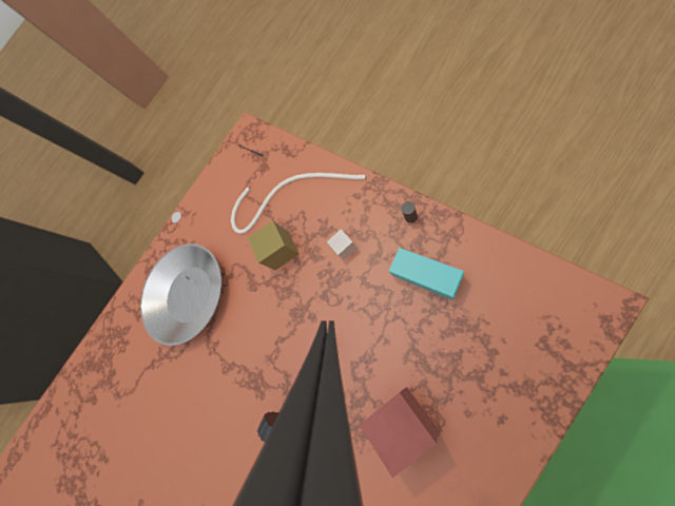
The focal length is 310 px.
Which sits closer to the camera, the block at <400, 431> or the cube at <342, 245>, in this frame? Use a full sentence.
In the depth comparison of the block at <400, 431> and the cube at <342, 245>, the closer one is the block.
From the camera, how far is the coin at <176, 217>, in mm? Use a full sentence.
In this image, the depth of the coin at <176, 217> is roughly 561 millimeters.
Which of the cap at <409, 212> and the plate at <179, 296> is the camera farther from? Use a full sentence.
Looking at the cap at <409, 212> and the plate at <179, 296>, the one further back is the plate.
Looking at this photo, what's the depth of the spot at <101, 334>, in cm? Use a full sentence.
From the lens, the spot at <101, 334> is about 54.5 centimeters away.
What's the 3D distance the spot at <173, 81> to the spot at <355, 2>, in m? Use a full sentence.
Between the spot at <173, 81> and the spot at <355, 2>, the distance is 1.134 meters.
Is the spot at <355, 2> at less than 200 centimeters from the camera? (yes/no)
Yes.
